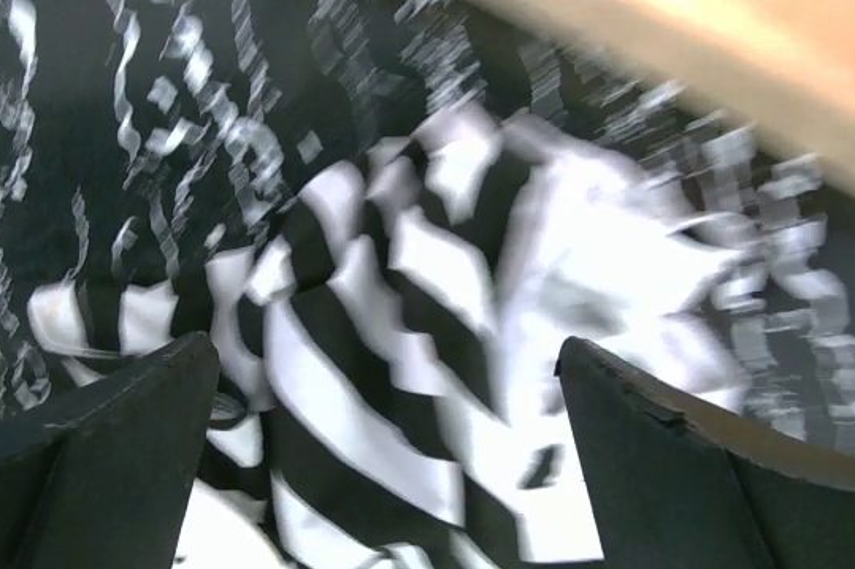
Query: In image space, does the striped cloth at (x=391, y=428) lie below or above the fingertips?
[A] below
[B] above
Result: A
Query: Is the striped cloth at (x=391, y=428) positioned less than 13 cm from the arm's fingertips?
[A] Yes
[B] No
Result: A
